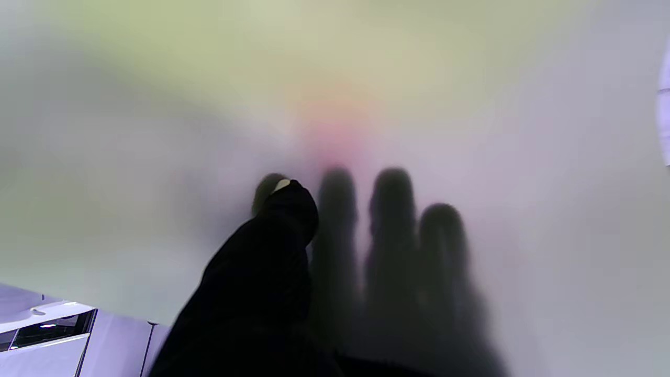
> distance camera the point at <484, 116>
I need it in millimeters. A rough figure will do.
130
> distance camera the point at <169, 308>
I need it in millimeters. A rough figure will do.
153
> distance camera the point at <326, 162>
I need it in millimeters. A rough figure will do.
131
